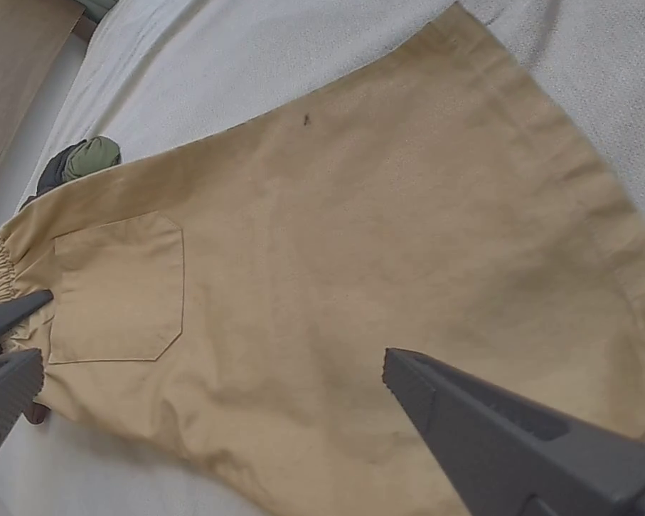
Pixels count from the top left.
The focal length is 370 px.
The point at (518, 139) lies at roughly 19cm from the camera.
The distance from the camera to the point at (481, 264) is 19cm.
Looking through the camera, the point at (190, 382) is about 24cm away.
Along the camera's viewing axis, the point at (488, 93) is 21cm out.
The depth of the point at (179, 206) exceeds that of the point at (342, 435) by 10cm.
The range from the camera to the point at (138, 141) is 45cm.
